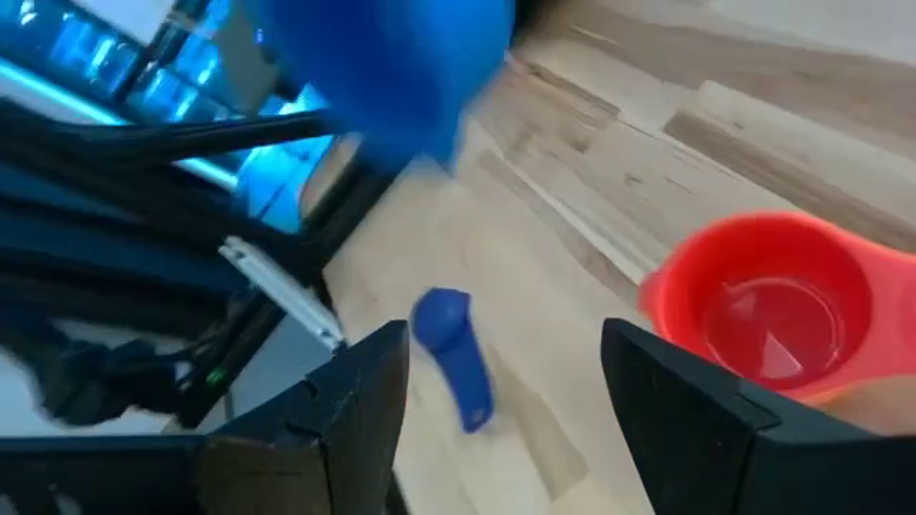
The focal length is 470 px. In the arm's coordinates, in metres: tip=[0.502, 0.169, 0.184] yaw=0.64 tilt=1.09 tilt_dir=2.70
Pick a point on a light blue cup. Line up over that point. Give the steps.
Light blue cup: pixel (398, 57)
Going straight down, the gripper lands at: (737, 440)
Gap right in the image ~ -0.006 m
Gap up in the image ~ 0.072 m
Image right, in the arm's axes = (cos(yaw), sin(yaw)) = (cos(0.64), sin(0.64)) = (0.802, 0.597)
Image up, in the arm's axes = (-sin(yaw), cos(yaw)) = (-0.597, 0.802)
Move = gap right * image right + gap up * image up = -0.006 * (0.802, 0.597) + 0.072 * (-0.597, 0.802) = (-0.048, 0.054) m
New position = tip + move = (0.502, 0.169) + (-0.048, 0.054) = (0.454, 0.223) m
Distance to move = sqrt((-0.048)**2 + 0.054**2) = 0.072 m
Lined up before the move (within 0.02 m)? 0.072 >= 0.02, so no
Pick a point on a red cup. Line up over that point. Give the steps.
Red cup: pixel (777, 293)
Going straight down, the gripper lands at: (737, 440)
Gap right in the image ~ 0.039 m
Gap up in the image ~ 0.059 m
Image right, in the arm's axes = (cos(yaw), sin(yaw)) = (cos(0.64), sin(0.64)) = (0.802, 0.597)
Image up, in the arm's axes = (-sin(yaw), cos(yaw)) = (-0.597, 0.802)
Move = gap right * image right + gap up * image up = 0.039 * (0.802, 0.597) + 0.059 * (-0.597, 0.802) = (-0.004, 0.071) m
New position = tip + move = (0.502, 0.169) + (-0.004, 0.071) = (0.498, 0.240) m
Distance to move = sqrt((-0.004)**2 + 0.071**2) = 0.071 m
Lined up before the move (within 0.02 m)? 0.071 >= 0.02, so no
